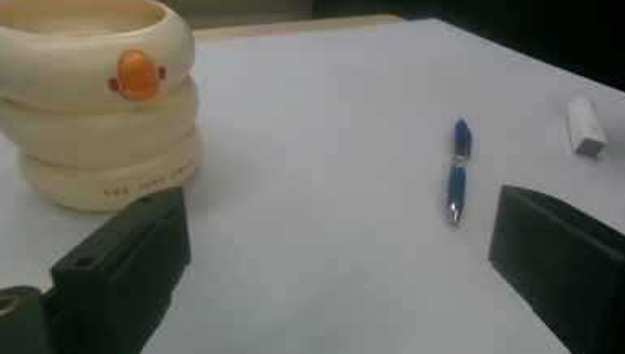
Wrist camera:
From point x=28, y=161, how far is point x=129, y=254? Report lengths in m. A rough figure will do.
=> 0.17 meters
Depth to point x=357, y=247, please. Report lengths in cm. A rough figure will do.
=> 21 centimeters
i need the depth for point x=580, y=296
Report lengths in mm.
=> 69 millimeters
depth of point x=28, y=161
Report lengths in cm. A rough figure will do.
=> 19 centimeters
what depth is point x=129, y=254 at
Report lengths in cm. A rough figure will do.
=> 7 centimeters
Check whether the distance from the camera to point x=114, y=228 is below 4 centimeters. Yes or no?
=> no
